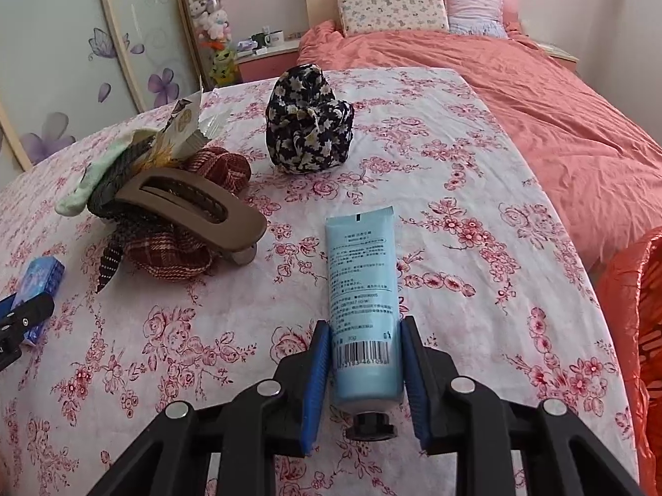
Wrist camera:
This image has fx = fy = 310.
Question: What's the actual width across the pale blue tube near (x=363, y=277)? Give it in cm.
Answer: 2.7 centimetres

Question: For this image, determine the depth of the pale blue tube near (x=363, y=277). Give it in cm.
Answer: 12.5 centimetres

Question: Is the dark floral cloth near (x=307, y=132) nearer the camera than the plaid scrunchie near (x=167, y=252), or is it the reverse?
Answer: The plaid scrunchie

